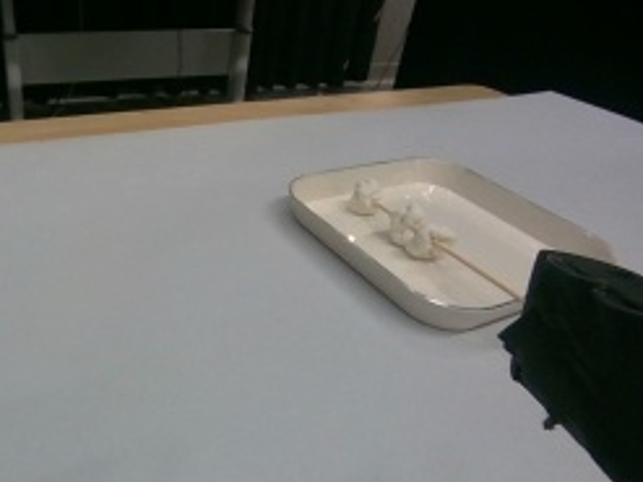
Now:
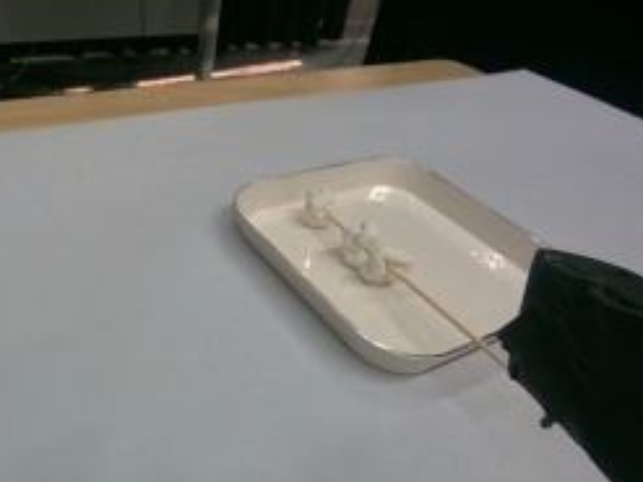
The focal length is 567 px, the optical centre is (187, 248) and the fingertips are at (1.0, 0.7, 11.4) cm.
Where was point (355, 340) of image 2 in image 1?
[408, 299]
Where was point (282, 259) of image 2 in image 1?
[338, 235]
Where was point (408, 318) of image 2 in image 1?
[453, 286]
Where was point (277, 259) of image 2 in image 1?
[332, 237]
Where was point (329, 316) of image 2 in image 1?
[383, 282]
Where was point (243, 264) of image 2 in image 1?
[299, 245]
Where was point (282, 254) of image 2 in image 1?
[338, 231]
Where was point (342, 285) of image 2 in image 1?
[391, 259]
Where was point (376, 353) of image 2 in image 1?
[428, 309]
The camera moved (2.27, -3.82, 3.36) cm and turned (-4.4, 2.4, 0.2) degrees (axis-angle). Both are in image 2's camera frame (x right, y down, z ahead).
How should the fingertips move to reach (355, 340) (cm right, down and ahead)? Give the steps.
Same point in image 1: (408, 299)
Lens distortion: small
Corrected for the turn = (408, 299) rotated by (4.4, -2.4, -0.2) degrees = (380, 254)
Shift in y = 254 - 340 = -86 px
Pixels from centre = 254 - 248 = 6 px
Depth = (focal length × move down - pixels from centre × move ahead) / shift = (567 × (-3.82) - 6 × 3.36) / (-86) = (-2165.94 - 20.16) / (-86) = -2186.1 / (-86) = 25.4 cm
Right of the camera = (x - centre x) × depth / focal length = (355 - 187) × 25.4 / 567 = 7.5 cm
Down from the camera = (y - centre y) × depth / focal length = (340 - 248) × 25.4 / 567 = 4.1 cm
Offset = (right, down, depth) - fingertips = (7.5, 4.1, 25.4) - (1.0, 0.7, 11.4) = (6.5, 3.4, 14.0) cm
Between the fingers? no
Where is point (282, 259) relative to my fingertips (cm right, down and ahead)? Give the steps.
Same point in image 1: (338, 235)
Lens distortion: small
Corrected for the turn = (338, 235) rotated by (4.4, -2.4, -0.2) degrees = (313, 191)
Shift in y = 191 - 259 = -68 px
Pixels from centre = 191 - 248 = -57 px
Depth = (focal length × move down - pixels from centre × move ahead) / shift = (567 × (-3.82) - (-57) × 3.36) / (-68) = (-2165.94 - (-191.52)) / (-68) = -1974.42 / (-68) = 29.0 cm
Right of the camera = (x - centre x) × depth / focal length = (282 - 187) × 29.0 / 567 = 4.9 cm
Down from the camera = (y - centre y) × depth / focal length = (259 - 248) × 29.0 / 567 = 0.6 cm
Offset = (right, down, depth) - fingertips = (4.9, 0.6, 29.0) - (1.0, 0.7, 11.4) = (3.9, -0.1, 17.6) cm
Between the fingers? no
